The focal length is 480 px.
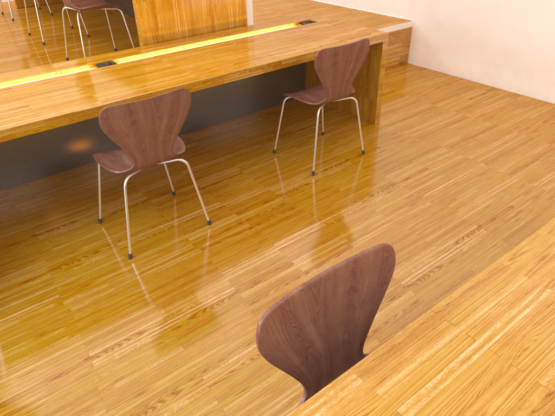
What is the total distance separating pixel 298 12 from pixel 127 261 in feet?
11.1

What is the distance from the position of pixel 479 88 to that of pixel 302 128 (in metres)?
1.63

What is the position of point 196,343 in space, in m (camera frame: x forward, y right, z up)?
(1.73, -0.29, -0.49)

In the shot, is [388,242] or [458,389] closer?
[458,389]

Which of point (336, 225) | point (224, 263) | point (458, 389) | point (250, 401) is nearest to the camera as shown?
point (458, 389)

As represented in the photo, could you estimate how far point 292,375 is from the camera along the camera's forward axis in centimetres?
101

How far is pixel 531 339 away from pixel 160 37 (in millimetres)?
2634

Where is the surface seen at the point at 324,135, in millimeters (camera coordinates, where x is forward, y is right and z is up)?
(3175, 313, 482)

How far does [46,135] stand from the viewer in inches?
105

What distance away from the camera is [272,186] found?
2.63 meters

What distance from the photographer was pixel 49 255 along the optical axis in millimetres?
2162

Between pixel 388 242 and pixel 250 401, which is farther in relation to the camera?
pixel 388 242

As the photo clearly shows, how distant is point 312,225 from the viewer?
2324 mm

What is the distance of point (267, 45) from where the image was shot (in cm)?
279

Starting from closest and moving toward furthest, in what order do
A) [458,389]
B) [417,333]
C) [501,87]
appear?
[458,389] → [417,333] → [501,87]

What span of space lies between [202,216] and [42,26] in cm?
311

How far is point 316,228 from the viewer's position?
90.4 inches

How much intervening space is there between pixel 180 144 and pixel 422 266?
1201 millimetres

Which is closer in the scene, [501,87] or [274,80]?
[274,80]

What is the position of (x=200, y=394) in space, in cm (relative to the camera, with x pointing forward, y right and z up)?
(155, -25, -60)

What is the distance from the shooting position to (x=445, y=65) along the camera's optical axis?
13.7 ft

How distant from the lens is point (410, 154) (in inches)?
115

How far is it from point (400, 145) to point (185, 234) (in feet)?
4.96
